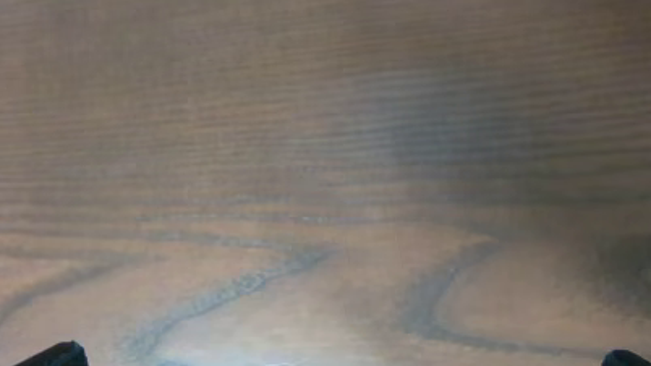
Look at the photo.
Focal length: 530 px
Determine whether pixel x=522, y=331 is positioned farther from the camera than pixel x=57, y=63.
No.

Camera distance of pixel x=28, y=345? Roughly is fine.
277mm.

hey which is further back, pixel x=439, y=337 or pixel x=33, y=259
Pixel x=33, y=259.

